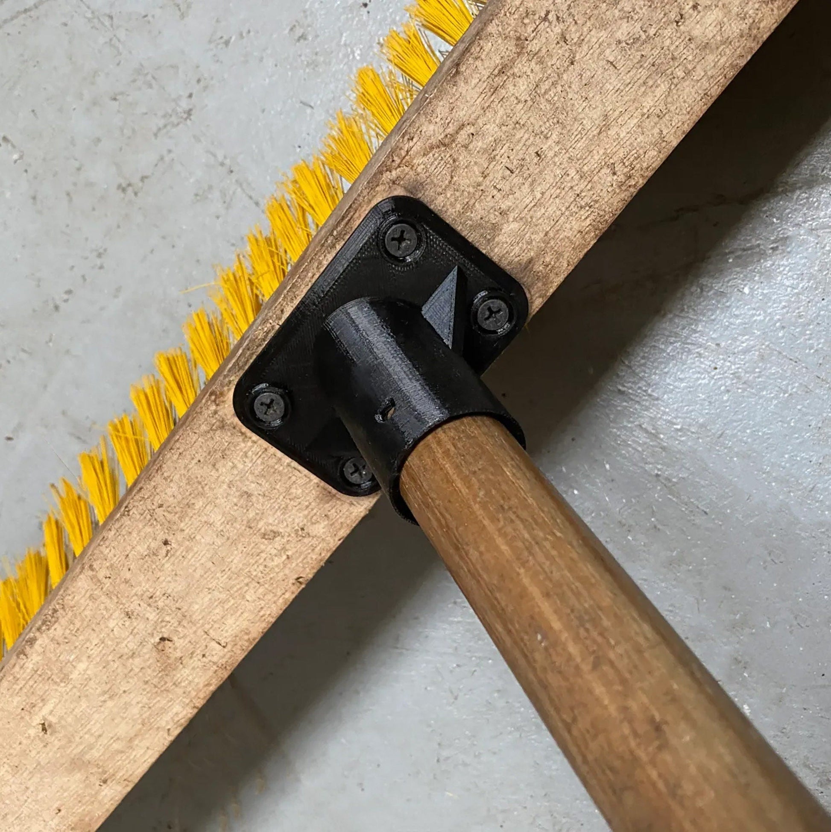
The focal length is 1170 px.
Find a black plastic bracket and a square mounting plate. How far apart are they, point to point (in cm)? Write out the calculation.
Black plastic bracket: at (391, 336), depth ≈ 29.2 cm
Square mounting plate: at (356, 281), depth ≈ 30.3 cm
Offset across the image ≈ 1.8 cm
Depth offset = 30.3 - 29.2 = 1.1 cm
Distance = √(offset across the image² + depth offset²) = √(1.8² + 1.1²) = 2.1 cm
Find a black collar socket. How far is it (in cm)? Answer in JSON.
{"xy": [396, 384], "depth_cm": 28.2}
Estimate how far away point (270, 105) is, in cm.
40.0
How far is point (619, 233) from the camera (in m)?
0.396
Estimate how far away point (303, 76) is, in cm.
39.8
